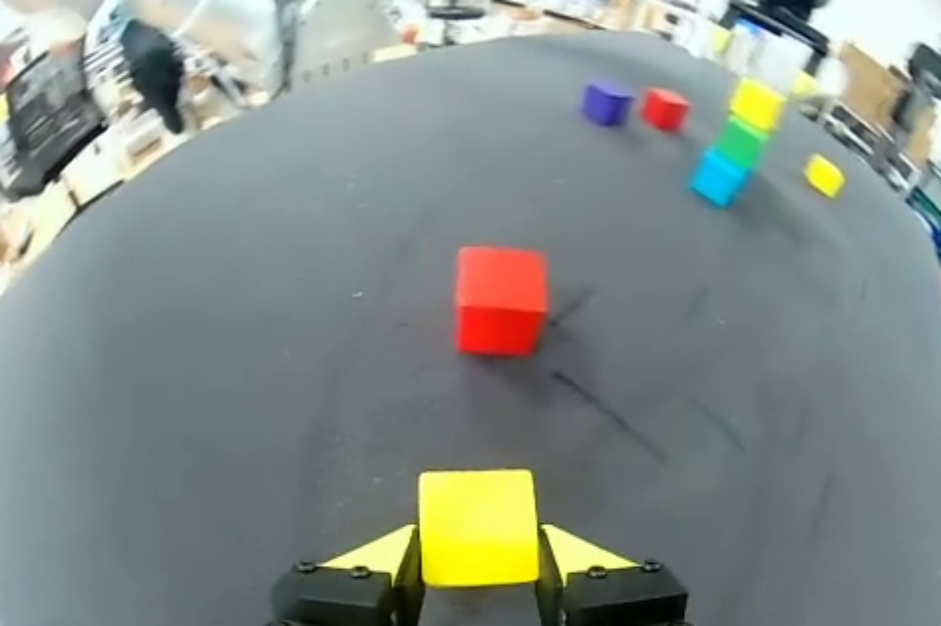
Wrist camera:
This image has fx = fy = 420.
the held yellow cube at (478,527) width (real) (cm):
3.0
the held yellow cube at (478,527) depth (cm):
9.9
